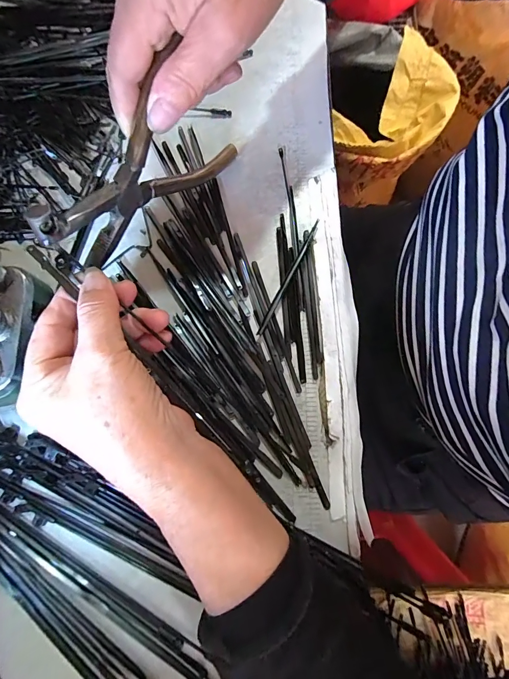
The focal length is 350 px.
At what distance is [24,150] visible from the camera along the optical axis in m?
0.281

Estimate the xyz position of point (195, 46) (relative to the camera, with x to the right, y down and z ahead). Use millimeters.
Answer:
(-28, -138, 166)

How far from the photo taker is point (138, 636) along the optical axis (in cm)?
20.9

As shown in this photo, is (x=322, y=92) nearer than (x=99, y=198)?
No

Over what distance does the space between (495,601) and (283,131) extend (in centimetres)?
53.2

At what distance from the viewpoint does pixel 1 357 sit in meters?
0.214

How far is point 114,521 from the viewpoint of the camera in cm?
22.4

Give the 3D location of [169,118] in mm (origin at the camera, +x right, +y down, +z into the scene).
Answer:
(-45, -119, 189)

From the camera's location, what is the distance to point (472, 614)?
38.8 cm

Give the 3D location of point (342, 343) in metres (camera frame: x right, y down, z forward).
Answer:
(0.060, 0.003, 0.242)

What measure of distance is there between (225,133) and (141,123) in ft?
0.368

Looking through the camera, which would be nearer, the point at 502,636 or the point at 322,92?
the point at 322,92

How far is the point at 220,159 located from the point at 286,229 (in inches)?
2.93

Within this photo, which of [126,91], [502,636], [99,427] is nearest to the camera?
[99,427]

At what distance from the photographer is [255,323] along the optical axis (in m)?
0.248

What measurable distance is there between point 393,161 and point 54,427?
0.616m

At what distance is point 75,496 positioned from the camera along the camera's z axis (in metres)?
0.226

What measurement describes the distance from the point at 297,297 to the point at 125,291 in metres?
0.117

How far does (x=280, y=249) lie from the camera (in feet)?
0.857

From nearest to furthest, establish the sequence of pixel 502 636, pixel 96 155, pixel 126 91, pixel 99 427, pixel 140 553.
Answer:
1. pixel 99 427
2. pixel 126 91
3. pixel 140 553
4. pixel 96 155
5. pixel 502 636

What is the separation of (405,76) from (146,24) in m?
0.628

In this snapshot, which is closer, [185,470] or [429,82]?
[185,470]

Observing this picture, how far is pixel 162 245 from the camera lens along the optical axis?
0.869ft
